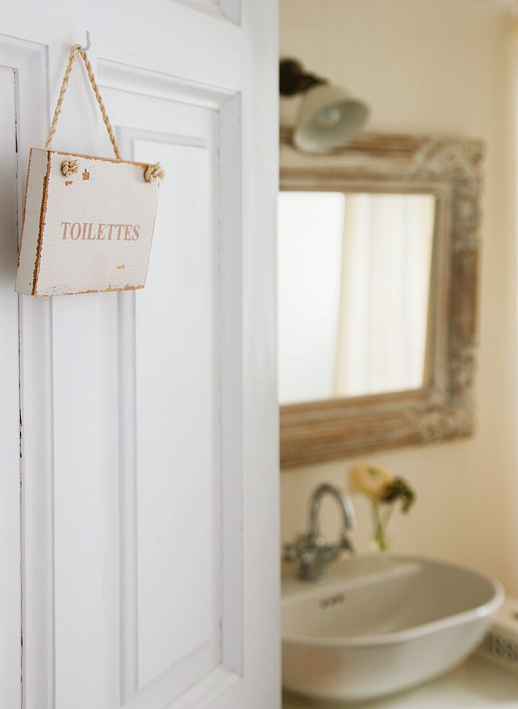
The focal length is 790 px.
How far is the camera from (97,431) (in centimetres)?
67

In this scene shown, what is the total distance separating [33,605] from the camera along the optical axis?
63 centimetres

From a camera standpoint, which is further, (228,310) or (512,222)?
(512,222)

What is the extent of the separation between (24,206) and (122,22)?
207 millimetres

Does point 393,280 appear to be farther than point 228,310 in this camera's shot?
Yes

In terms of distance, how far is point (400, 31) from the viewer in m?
1.87

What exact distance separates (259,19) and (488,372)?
4.97 ft

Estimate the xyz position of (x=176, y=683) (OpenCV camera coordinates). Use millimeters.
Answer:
(-82, 328, 785)

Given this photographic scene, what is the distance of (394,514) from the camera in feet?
6.41

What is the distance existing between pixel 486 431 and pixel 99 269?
1.73 metres

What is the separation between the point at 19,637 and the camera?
62 centimetres

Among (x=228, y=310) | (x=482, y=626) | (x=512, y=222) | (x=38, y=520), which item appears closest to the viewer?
(x=38, y=520)

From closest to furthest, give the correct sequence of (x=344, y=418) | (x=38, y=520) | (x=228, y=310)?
1. (x=38, y=520)
2. (x=228, y=310)
3. (x=344, y=418)

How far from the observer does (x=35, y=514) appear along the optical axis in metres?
0.63

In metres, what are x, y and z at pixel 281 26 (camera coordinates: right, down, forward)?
(0.05, -0.69, 1.64)

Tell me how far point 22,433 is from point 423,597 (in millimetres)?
1276

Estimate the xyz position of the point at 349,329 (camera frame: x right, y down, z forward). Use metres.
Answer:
(0.21, -0.06, 1.80)

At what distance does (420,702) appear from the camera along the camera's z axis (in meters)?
1.40

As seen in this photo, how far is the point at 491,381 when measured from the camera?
216 centimetres

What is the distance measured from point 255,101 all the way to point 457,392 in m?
1.33

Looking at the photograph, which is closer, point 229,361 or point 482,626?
point 229,361

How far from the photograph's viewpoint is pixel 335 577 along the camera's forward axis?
1.62m

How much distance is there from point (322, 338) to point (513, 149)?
2.81ft
